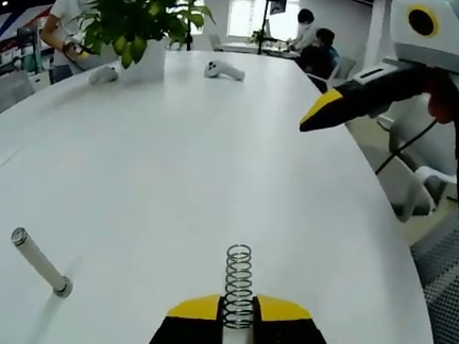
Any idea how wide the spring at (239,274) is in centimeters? 1.8
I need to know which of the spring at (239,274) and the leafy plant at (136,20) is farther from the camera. leafy plant
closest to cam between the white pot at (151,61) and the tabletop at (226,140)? tabletop
